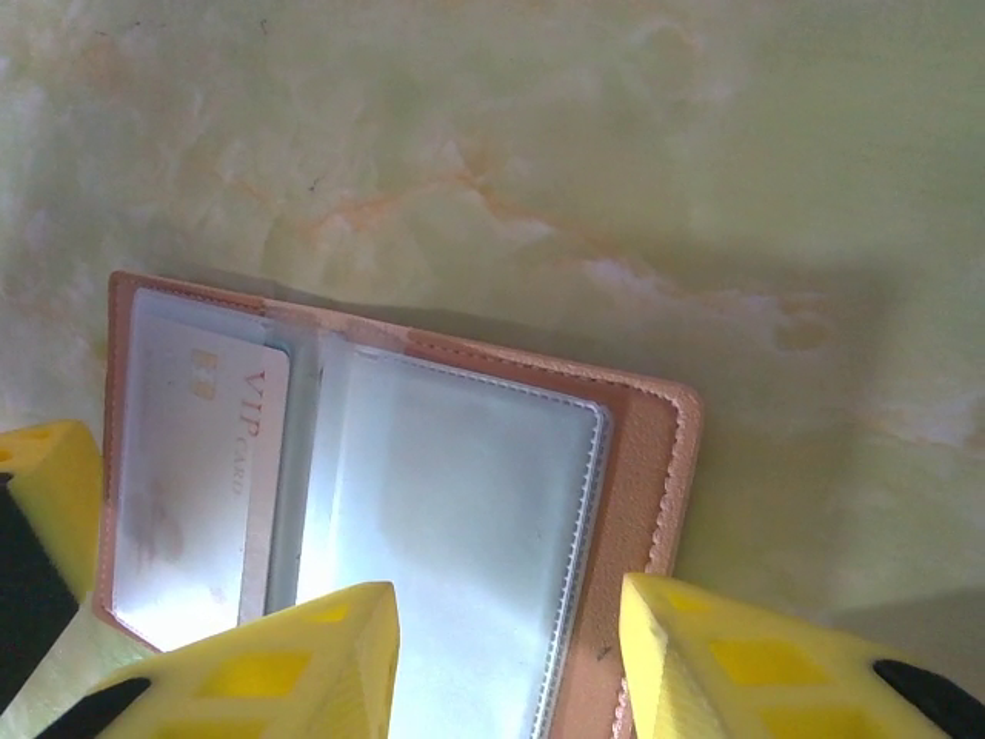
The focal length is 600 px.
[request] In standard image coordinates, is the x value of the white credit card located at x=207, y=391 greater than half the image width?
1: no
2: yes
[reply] 1
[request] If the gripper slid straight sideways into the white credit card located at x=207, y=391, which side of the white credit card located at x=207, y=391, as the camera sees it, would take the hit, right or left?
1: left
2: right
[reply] 2
